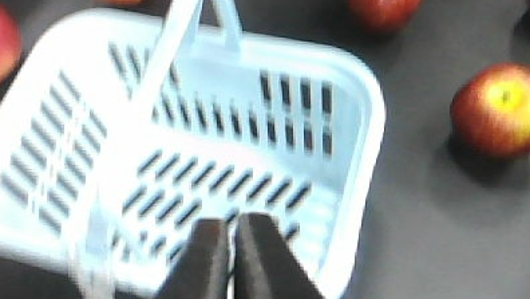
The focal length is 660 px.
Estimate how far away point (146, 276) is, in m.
0.409
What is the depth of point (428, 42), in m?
0.649
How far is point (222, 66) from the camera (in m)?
0.516
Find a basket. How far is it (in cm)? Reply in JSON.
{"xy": [175, 120], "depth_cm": 60.7}
